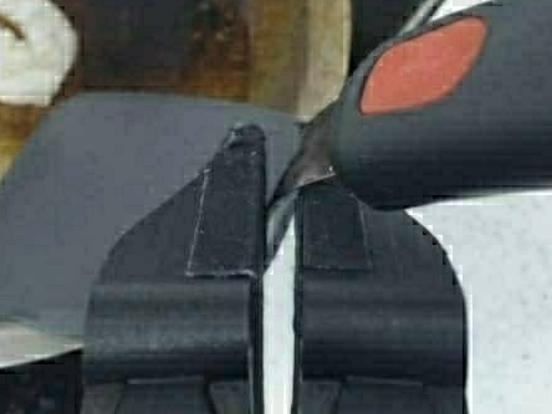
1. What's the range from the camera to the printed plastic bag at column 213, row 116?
no printed plastic bag in view
2. What distance is there between the point at column 96, row 18 and the point at column 522, row 328?
0.174 m
3. Do you see a grey spatula anywhere?
yes
